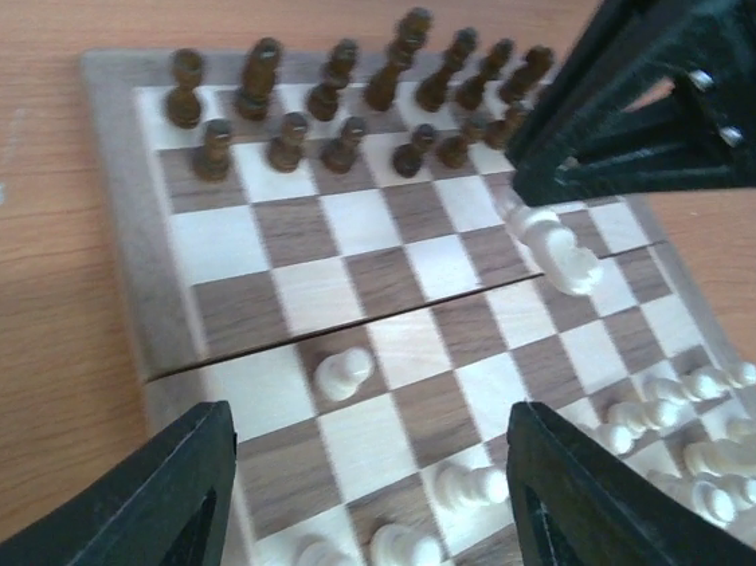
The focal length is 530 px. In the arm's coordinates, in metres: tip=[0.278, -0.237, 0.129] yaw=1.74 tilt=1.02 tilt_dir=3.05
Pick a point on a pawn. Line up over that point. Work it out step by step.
Pawn: pixel (285, 153)
Where the gripper would land: (262, 486)
Offset right in the picture ≈ -0.006 m (measured parallel to the ground, though from here the point appears right of the landing spot)
Offset up in the picture ≈ 0.126 m
Picture right, in the arm's axes = (cos(yaw), sin(yaw)) = (cos(1.74), sin(1.74)) = (-0.168, 0.986)
Picture up, in the arm's axes = (-sin(yaw), cos(yaw)) = (-0.986, -0.168)
Move = offset right × picture right + offset up × picture up = -0.006 × (-0.168, 0.986) + 0.126 × (-0.986, -0.168) = (-0.123, -0.027) m
Target = tip + move = (0.278, -0.237) + (-0.123, -0.027) = (0.155, -0.264) m
Length of the move = √((-0.123)² + (-0.027)²) = 0.126 m
Lined up before the move (within 0.02 m)? 0.126 ≥ 0.02, so no
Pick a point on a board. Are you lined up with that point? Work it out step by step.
Board: pixel (261, 271)
Where the gripper would land: (262, 486)
Offset right in the picture ≈ -0.008 m
Offset up in the picture ≈ 0.075 m
Picture right, in the arm's axes = (cos(yaw), sin(yaw)) = (cos(1.74), sin(1.74)) = (-0.168, 0.986)
Picture up, in the arm's axes = (-sin(yaw), cos(yaw)) = (-0.986, -0.168)
Move = offset right × picture right + offset up × picture up = -0.008 × (-0.168, 0.986) + 0.075 × (-0.986, -0.168) = (-0.073, -0.020) m
Target = tip + move = (0.278, -0.237) + (-0.073, -0.020) = (0.205, -0.257) m
Length of the move = √((-0.073)² + (-0.020)²) = 0.076 m
Lined up (within 0.02 m)? 0.076 ≥ 0.02, so no
